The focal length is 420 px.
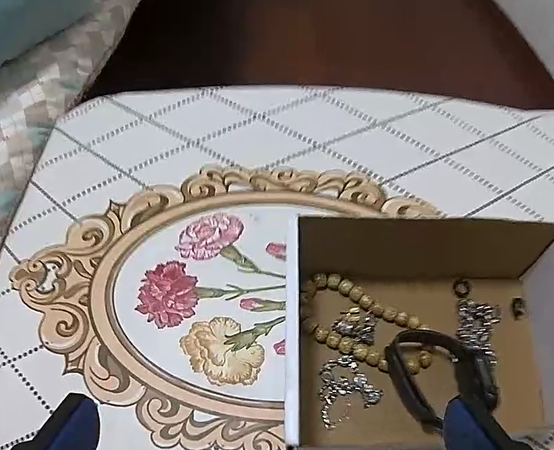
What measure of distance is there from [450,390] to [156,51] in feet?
4.13

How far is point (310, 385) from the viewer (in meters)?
0.24

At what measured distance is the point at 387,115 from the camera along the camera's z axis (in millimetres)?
374

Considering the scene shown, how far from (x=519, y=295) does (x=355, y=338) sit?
0.13 metres

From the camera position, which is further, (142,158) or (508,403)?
(142,158)

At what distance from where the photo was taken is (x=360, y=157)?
344mm

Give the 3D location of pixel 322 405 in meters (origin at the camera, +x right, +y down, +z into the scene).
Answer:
(0.028, 0.107, 0.234)

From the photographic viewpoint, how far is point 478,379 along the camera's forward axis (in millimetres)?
211

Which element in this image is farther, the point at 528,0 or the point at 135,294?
the point at 528,0

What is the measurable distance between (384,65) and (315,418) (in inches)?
44.23

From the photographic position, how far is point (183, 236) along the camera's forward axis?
12.00 inches

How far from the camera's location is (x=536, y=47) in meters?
1.11

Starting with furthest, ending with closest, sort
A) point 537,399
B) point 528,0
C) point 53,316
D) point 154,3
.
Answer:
1. point 154,3
2. point 528,0
3. point 53,316
4. point 537,399

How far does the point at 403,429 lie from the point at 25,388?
0.26m

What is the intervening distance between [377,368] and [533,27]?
4.590 feet

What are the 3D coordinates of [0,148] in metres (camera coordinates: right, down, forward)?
(-0.275, -0.084, 0.352)

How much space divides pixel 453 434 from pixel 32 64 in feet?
1.78

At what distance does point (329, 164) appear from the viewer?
340 millimetres

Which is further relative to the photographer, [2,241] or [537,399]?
[2,241]

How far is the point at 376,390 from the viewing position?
0.24m

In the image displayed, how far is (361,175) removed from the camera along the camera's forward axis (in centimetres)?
33.3

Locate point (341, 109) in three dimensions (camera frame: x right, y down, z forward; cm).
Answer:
(5.9, -10.7, 37.7)

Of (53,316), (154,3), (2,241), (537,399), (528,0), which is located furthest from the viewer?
(154,3)
